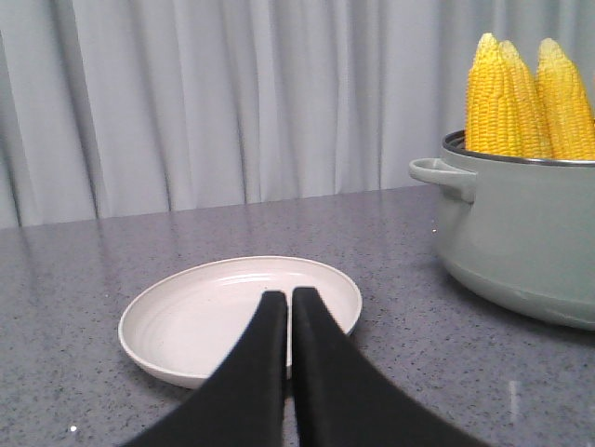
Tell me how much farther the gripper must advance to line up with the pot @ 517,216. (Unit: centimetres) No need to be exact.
~21 cm

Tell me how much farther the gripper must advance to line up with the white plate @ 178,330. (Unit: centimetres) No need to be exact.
~22 cm

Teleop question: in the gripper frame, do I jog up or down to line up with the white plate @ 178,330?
down

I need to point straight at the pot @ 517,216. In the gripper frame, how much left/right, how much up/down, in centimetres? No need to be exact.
right by 17 cm, down by 6 cm

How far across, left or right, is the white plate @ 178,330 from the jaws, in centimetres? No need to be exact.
left by 8 cm

